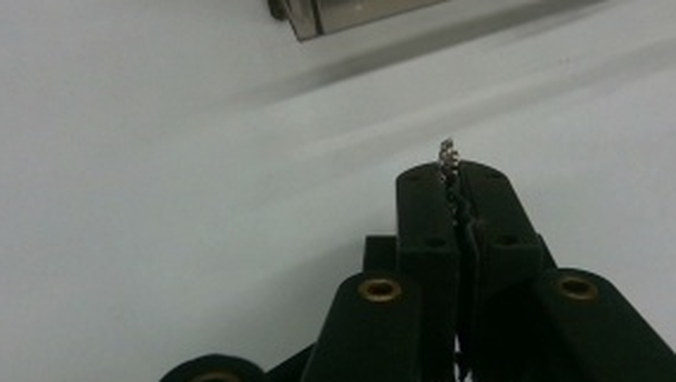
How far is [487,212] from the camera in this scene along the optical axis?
0.281 ft

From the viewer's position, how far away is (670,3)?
203 mm

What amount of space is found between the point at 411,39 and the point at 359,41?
0.070 feet

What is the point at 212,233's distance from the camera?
6.75 inches

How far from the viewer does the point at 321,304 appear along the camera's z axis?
0.154 metres

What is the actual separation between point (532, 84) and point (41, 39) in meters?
0.205

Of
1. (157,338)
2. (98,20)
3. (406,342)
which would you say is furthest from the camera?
(98,20)

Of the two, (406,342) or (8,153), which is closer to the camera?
(406,342)

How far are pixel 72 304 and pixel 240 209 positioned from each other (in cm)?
5.6

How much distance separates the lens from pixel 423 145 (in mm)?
179

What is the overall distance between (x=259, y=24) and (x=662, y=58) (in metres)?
0.164

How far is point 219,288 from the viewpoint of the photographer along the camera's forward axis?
161 millimetres

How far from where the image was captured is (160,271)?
0.547 feet

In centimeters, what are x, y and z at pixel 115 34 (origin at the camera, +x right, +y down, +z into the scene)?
(-9.3, -6.6, 23.0)

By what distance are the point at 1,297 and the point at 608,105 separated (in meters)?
0.211

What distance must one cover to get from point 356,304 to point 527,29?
0.173 meters

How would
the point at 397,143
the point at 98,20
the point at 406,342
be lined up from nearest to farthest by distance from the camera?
the point at 406,342 → the point at 397,143 → the point at 98,20

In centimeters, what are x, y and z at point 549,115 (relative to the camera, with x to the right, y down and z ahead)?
(7.7, -2.8, 17.9)

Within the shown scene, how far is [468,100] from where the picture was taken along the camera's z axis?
0.615 feet

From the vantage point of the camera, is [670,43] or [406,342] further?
[670,43]

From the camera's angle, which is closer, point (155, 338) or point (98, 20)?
point (155, 338)

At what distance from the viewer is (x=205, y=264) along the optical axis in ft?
0.544

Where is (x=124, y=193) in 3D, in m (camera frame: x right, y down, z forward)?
(-0.072, 0.001, 0.185)
